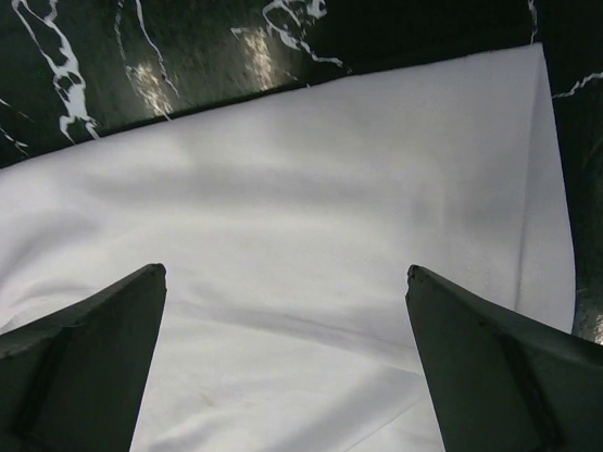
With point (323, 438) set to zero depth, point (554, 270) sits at -13.7cm.
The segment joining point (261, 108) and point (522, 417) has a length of 12.4cm.
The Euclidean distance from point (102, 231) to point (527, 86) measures 20.9cm.
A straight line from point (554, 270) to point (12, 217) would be 28.2cm long.
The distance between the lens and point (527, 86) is 12.8cm.
